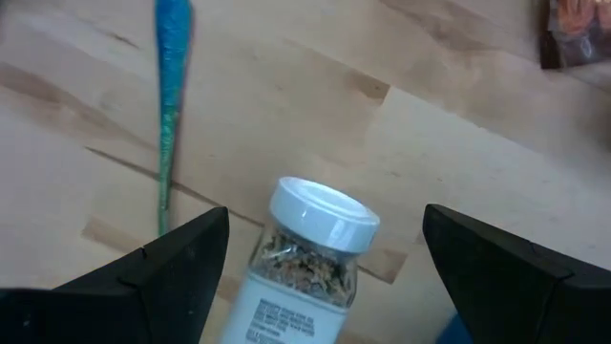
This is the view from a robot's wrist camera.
Q1. Quick check: how far is the point at (221, 53) from the point at (573, 263) in mm? No need to be exact.
A1. Estimated: 146 millimetres.

Q2. How far is the point at (96, 153) away from the point at (383, 224) in mm? No need to be exact.
A2. My estimate is 147 millimetres.

Q3. Depth to the point at (407, 75), please. (Unit: mm) No need to be exact.
A3. Depth: 143 millimetres.

Q4. Which is closer to the camera if you compare the point at (221, 53) and the point at (573, 263)?
A4. Should be the point at (573, 263).

Q5. Let me know whether the point at (383, 224) is farther from the camera than 200 millimetres. True or false?
A5. false

Q6. how about the point at (495, 23), is it farther than 60 millimetres from the camera
True or false?
A6. true

Q7. Report the depth value at the point at (104, 40). (Unit: mm) No need to be exact.
A7. Looks like 147 millimetres.

Q8. Calculate the distance from the point at (104, 40) to the point at (495, 23). (Unit: mm) No need to be exact.
A8. Roughly 181 millimetres.

